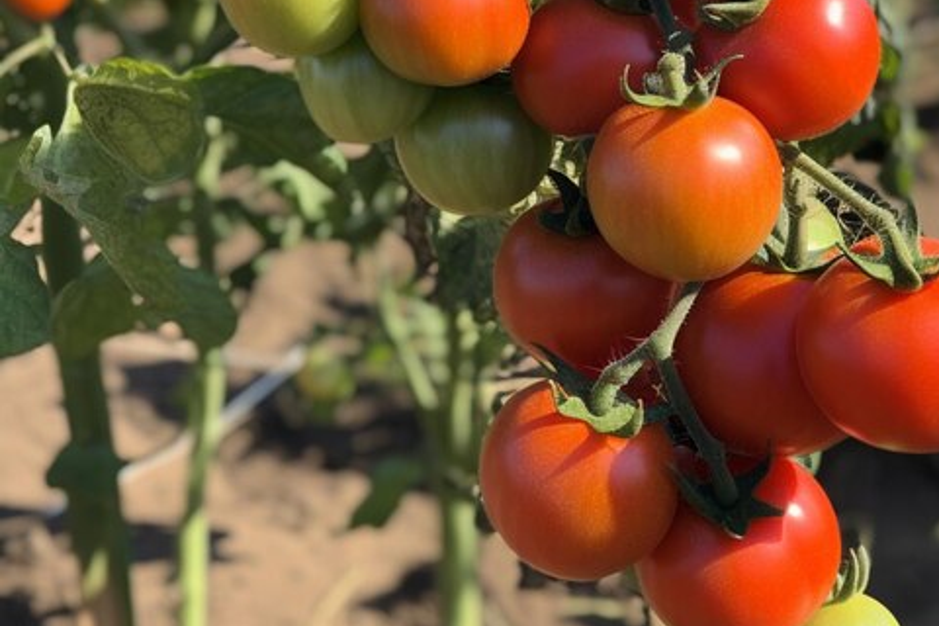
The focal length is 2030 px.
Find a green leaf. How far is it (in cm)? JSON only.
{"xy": [143, 118], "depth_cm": 67.8}
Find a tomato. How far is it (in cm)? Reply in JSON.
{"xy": [910, 355], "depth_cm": 55.5}
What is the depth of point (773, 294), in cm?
59.4
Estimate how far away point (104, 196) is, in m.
0.678
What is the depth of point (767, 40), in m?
0.575
